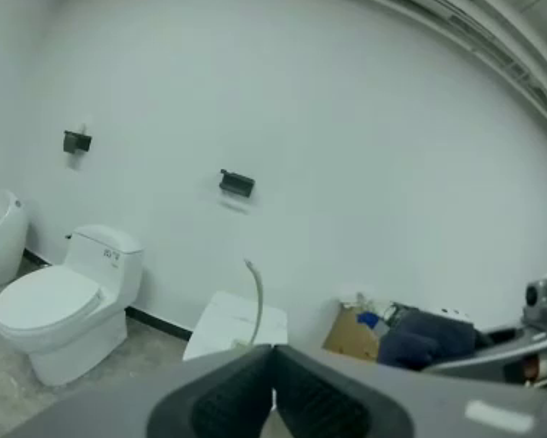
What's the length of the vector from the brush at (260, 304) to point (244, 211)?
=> 0.69 meters
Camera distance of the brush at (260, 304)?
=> 0.59 meters
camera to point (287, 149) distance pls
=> 1.16 meters
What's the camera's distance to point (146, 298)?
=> 1.28 meters
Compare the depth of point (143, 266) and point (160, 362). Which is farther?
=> Point (143, 266)
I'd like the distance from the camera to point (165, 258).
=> 1.25 meters
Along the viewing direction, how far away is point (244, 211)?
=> 1.21 meters
